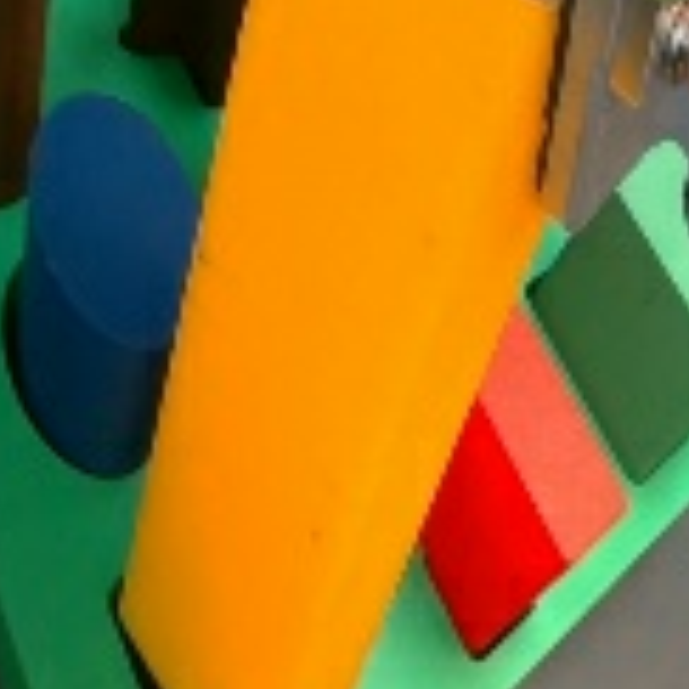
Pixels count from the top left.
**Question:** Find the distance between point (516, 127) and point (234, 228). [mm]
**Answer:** About 56 mm

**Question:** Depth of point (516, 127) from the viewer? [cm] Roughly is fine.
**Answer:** About 12 cm

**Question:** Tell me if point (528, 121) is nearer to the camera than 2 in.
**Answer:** No

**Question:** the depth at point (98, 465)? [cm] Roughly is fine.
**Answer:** About 23 cm

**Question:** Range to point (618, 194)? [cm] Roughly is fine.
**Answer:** About 27 cm

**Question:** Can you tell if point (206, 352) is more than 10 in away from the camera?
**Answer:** No

